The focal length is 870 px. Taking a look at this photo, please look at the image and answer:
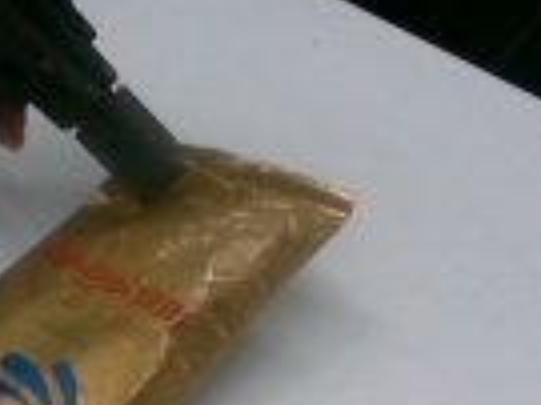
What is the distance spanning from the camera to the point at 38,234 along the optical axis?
0.391m

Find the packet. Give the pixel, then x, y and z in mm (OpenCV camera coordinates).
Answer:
(146, 314), at (-43, 39, 293)

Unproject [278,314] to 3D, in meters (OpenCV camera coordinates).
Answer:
(0.003, 0.048, 0.369)

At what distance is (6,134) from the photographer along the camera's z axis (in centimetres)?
32.7

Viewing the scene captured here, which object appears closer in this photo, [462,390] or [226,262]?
[226,262]

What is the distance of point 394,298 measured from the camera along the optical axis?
1.281 feet

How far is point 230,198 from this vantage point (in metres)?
0.332

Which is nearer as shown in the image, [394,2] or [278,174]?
[278,174]

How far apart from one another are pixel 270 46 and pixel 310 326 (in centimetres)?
29.3

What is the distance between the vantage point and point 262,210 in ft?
1.074

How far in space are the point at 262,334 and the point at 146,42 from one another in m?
0.290

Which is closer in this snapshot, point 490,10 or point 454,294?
point 454,294

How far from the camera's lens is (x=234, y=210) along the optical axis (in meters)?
0.328

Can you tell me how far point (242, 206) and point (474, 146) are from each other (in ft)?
0.797

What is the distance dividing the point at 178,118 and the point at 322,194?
0.189 meters

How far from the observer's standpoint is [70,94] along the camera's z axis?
0.315 metres

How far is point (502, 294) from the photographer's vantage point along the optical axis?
40.5 cm

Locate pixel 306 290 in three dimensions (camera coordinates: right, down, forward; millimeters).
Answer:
(16, 40, 386)
